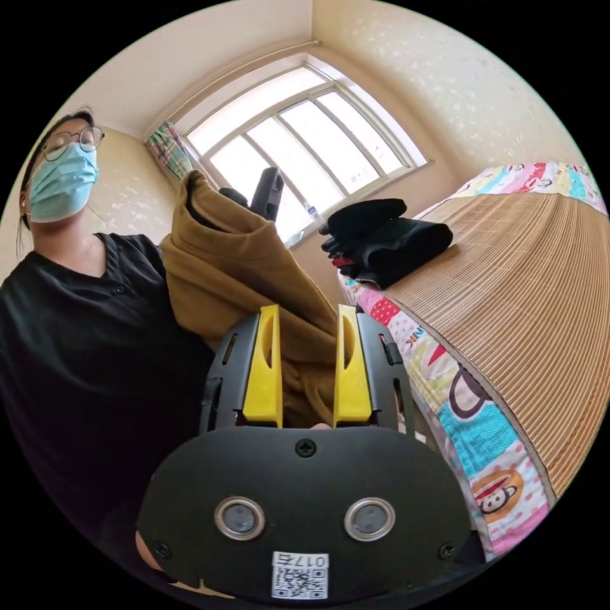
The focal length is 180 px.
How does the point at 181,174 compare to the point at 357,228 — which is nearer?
the point at 357,228

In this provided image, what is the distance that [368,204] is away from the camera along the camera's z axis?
2.234ft

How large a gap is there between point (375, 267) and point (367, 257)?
5.0 centimetres

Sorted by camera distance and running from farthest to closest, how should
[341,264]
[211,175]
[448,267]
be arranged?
1. [211,175]
2. [341,264]
3. [448,267]

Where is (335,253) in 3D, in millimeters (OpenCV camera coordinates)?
(179, -313, 933)

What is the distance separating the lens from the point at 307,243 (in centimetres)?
164.5

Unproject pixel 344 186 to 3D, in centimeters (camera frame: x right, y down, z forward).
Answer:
(42.5, -124.4, 151.1)

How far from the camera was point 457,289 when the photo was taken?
0.355m

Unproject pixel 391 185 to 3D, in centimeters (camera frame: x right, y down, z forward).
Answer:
(84.1, -118.2, 132.7)

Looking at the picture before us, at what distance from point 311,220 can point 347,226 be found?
104.5cm

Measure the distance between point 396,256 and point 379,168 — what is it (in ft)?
5.141

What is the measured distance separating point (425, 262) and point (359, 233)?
327mm

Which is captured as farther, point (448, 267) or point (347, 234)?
point (347, 234)

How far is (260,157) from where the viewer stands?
1.427m

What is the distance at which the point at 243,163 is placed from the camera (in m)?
1.451

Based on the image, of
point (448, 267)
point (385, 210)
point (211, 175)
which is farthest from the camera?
point (211, 175)

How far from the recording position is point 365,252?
682 millimetres

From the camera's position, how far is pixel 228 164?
57.07 inches

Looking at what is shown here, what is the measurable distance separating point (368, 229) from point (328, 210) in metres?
1.054

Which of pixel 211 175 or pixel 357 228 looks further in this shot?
pixel 211 175

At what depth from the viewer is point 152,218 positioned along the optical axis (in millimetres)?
903

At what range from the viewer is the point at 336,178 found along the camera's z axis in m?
1.469

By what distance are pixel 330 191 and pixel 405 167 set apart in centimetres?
87.0
